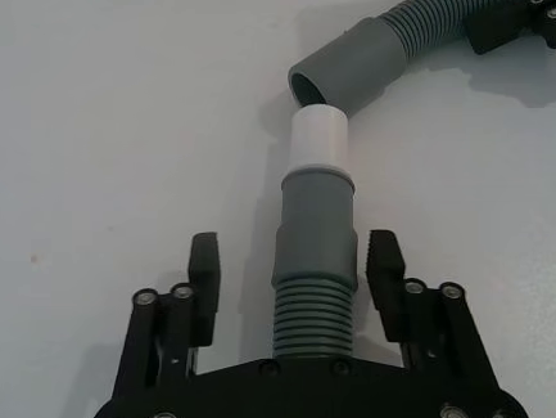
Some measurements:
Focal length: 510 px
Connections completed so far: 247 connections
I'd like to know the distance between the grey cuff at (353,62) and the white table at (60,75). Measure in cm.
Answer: approx 12.4 centimetres
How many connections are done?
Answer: So far, 247 connections have been completed.
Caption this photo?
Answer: Two grey hose ends between robot grippers
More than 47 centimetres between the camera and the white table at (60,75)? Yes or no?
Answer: no
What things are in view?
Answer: Grey ribbed hoses, a white tube, black grippers, a pale surface
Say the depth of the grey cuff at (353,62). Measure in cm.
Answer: The camera is 18.6 centimetres from the grey cuff at (353,62).
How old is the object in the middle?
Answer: Can't tell from the photo
